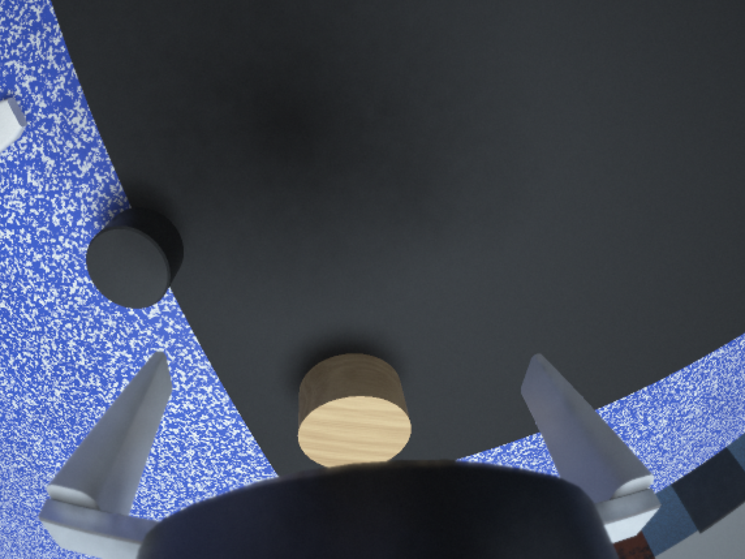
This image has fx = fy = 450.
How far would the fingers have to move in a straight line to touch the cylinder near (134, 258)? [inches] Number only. 3.5
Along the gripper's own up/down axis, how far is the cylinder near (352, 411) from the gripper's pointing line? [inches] down 1.9
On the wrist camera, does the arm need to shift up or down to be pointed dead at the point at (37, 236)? up
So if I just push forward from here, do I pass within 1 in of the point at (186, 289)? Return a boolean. false
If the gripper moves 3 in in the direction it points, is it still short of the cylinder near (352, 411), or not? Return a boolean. false
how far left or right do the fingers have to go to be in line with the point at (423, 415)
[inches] right 1.8
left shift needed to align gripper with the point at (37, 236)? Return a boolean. true
